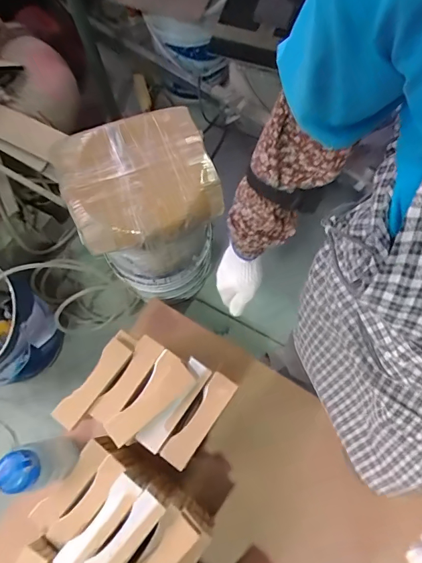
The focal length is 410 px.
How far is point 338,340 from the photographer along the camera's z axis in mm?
645

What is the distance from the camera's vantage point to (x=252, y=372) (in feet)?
3.419

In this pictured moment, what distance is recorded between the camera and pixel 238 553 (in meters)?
0.943

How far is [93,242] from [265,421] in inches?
23.78

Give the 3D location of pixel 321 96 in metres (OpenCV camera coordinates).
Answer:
(0.087, -0.146, 0.322)

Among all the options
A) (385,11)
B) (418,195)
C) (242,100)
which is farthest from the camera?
(242,100)

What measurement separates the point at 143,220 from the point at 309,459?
28.42 inches

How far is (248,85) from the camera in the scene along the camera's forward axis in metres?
1.153

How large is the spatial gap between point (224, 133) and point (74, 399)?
993 mm

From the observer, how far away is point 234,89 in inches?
46.15

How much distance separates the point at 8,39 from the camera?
0.995 meters

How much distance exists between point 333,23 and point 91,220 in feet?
1.967

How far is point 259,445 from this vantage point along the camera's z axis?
3.310ft

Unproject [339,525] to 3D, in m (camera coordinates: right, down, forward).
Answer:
(0.311, 0.588, 0.981)

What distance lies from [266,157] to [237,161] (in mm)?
1117

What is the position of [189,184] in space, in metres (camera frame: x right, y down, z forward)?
(-0.042, -0.192, 0.805)

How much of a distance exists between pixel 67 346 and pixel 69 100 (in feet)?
2.353

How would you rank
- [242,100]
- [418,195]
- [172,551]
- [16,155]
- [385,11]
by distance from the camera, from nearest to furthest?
[385,11] → [418,195] → [172,551] → [16,155] → [242,100]

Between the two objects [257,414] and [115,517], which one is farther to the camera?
[257,414]

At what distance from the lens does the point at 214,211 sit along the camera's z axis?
82.8 cm

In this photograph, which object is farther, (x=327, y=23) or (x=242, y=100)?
(x=242, y=100)

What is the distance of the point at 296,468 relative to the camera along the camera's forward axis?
1.018m

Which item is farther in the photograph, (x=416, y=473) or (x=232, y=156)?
(x=232, y=156)
